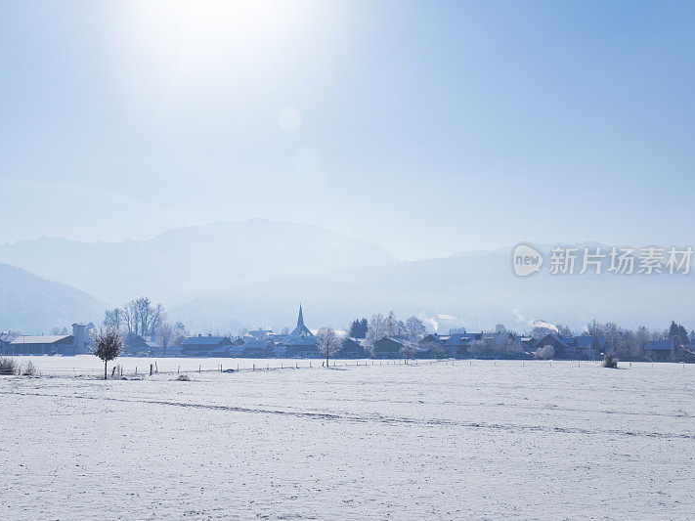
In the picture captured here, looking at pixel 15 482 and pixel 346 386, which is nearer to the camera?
pixel 15 482

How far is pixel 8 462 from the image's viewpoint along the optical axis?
19.4m

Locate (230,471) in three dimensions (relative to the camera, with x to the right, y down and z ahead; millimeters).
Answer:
(-3777, 6812, 18737)

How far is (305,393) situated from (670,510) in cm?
3491

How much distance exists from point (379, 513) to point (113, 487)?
7.76 m

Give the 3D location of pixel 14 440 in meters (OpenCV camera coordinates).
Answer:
(-13.67, 7.40, 23.75)

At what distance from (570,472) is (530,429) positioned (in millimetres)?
9045

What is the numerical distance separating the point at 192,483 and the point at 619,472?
13.6 meters

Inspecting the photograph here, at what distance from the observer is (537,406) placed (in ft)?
125

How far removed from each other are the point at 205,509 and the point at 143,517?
1.50 metres

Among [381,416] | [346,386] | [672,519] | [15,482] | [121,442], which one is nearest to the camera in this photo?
[672,519]

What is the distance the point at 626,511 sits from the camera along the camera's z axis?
48.4 feet

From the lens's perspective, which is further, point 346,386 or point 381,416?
point 346,386

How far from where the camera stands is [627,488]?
56.3 ft

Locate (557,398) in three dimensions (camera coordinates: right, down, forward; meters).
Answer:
(15.68, 10.34, 43.84)

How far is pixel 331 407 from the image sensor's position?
36.8 metres

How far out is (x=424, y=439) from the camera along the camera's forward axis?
2499cm

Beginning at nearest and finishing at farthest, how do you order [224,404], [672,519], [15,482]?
[672,519] → [15,482] → [224,404]

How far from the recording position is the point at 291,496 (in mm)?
15887

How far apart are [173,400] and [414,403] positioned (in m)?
16.9

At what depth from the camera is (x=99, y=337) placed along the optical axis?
74.5 meters

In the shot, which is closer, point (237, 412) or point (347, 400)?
point (237, 412)

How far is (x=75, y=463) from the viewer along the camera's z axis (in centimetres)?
1950
